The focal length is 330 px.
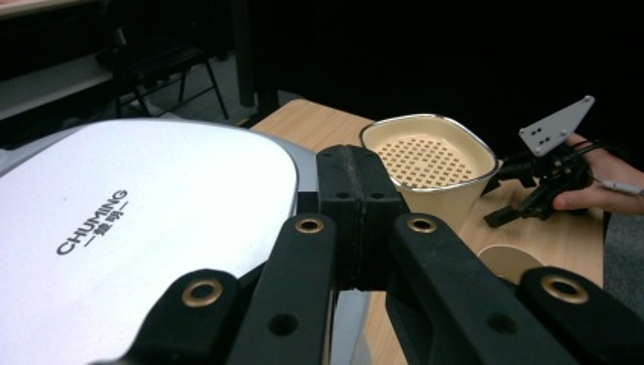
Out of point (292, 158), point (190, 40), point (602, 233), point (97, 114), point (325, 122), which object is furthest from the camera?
point (97, 114)

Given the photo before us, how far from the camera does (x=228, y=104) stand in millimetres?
2046

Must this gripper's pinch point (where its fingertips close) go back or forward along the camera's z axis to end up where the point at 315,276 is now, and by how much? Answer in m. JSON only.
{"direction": "back", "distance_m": 0.046}

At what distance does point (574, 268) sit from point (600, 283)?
2.9cm

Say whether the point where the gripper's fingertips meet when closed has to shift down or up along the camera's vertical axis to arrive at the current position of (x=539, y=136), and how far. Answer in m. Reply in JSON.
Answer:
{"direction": "up", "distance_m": 0.053}

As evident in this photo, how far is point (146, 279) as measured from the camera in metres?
0.121

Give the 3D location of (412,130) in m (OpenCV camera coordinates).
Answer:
(0.123, -0.072, 0.449)

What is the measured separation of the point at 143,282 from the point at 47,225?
0.197 feet

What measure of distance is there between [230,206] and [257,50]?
5.144 ft

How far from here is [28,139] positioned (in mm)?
1757

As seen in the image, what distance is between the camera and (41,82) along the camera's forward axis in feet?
5.153

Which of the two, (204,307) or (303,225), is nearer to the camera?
(204,307)

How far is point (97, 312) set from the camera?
111mm

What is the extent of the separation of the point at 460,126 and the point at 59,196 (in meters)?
0.412

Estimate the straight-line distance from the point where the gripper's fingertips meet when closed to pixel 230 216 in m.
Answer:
0.062

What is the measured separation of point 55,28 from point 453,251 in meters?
2.182

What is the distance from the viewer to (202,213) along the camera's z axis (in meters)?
0.147

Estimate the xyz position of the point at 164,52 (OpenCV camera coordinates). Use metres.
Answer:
(-0.794, -0.657, 1.653)

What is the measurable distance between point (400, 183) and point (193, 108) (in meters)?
1.926

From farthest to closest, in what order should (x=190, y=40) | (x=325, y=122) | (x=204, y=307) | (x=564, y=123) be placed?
(x=190, y=40)
(x=325, y=122)
(x=564, y=123)
(x=204, y=307)

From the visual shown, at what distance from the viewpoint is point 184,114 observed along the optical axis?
194.9 centimetres

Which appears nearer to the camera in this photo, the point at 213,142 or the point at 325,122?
the point at 213,142

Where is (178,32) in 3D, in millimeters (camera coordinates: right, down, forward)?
(-776, -810, 1768)

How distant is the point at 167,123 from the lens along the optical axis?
0.206 metres

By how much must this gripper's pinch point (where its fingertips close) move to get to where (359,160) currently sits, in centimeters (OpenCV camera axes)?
(0.8, -0.3, 0.7)

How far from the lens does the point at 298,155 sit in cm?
18.4

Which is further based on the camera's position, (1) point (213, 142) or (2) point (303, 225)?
(1) point (213, 142)
